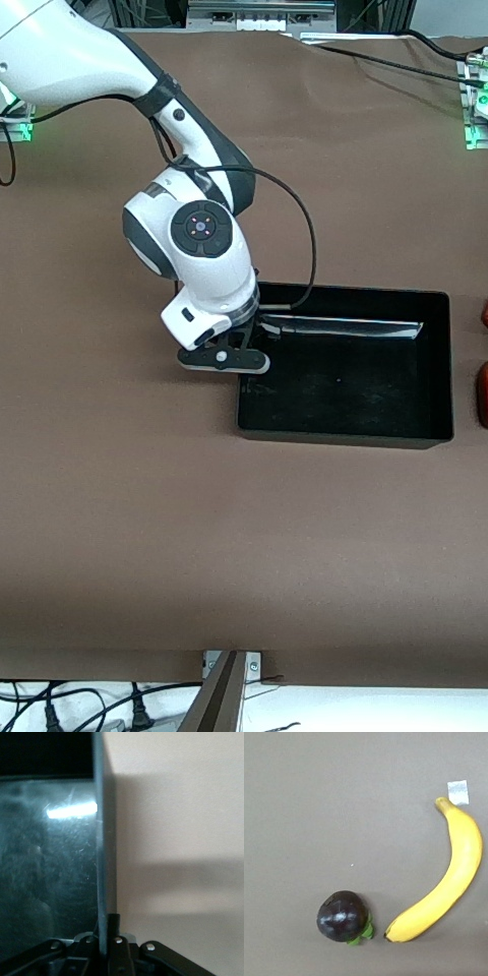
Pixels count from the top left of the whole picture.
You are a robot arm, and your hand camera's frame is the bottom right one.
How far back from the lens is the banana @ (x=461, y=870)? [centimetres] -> Approx. 45.9 cm
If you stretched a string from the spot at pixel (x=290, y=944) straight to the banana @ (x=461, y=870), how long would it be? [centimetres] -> Approx. 24.8 cm
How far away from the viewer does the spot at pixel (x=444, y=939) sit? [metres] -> Approx. 0.498 m
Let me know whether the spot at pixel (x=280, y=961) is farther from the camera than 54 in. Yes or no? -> No
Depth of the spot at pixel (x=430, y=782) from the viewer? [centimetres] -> Approx. 49.9 cm
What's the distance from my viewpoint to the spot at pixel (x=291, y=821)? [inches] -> Approx. 21.3 in
